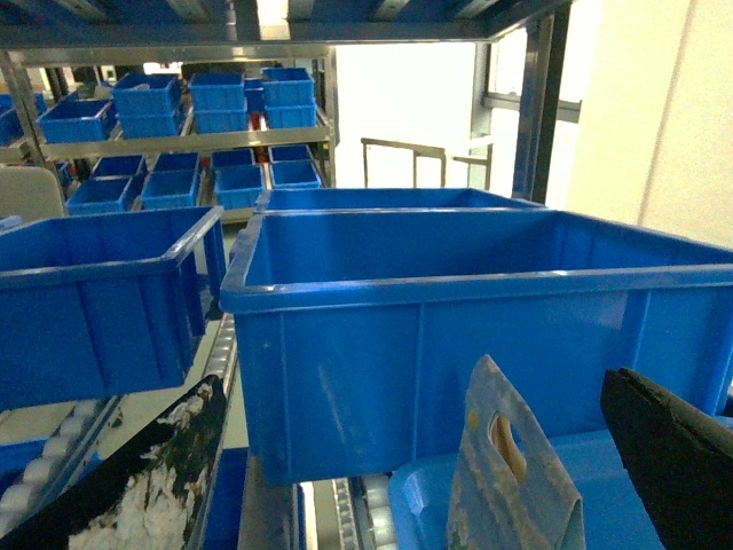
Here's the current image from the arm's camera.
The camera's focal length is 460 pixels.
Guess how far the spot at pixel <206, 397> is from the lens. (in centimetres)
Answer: about 8.9 cm
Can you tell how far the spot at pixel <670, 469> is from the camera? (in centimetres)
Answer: about 8.1 cm
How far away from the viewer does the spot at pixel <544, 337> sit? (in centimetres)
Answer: about 36.8 cm
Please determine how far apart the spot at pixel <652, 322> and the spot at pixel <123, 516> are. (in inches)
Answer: about 16.5 in
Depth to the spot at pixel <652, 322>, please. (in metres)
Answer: about 0.389 m
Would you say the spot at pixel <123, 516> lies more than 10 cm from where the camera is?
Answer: no
